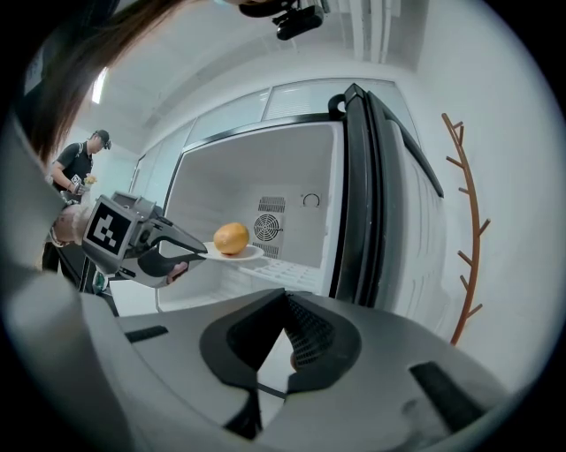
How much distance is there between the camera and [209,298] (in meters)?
0.343

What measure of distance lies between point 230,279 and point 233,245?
9.33 inches

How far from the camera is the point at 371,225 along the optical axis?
9.0cm

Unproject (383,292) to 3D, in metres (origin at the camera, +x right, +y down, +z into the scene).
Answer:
(0.077, 0.052, 0.083)

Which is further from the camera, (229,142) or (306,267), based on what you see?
(306,267)

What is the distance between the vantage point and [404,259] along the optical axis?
85mm

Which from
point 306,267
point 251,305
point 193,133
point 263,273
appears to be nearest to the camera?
point 251,305

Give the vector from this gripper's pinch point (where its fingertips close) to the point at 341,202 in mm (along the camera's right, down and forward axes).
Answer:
(71, -78, 32)

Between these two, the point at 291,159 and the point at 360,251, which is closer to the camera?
the point at 360,251

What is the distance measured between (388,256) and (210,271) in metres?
0.460

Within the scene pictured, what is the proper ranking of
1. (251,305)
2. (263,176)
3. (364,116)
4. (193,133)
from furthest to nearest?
(193,133)
(263,176)
(364,116)
(251,305)

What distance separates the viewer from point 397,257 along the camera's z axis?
85 mm

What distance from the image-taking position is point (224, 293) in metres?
0.386

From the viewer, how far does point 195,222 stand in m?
0.336

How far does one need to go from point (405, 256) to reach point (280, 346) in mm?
279

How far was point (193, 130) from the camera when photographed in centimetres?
124.0

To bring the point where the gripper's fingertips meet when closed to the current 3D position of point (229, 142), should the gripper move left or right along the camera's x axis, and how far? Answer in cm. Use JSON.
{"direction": "left", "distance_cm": 9.7}

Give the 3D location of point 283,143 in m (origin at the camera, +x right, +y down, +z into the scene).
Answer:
(-0.001, -0.142, 0.210)

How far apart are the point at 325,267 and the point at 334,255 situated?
1.7cm

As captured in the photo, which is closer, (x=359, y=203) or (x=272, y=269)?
(x=359, y=203)

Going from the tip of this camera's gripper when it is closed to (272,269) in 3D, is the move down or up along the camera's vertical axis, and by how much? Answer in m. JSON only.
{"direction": "down", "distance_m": 0.032}

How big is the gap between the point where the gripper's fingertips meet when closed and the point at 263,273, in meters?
0.111

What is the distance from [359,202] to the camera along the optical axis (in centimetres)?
10.1

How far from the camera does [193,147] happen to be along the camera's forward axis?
0.853 feet

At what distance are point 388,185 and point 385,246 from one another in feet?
0.162

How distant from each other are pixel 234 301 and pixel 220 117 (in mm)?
1636

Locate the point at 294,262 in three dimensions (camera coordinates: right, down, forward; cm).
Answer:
(3.0, 10.1, 35.0)
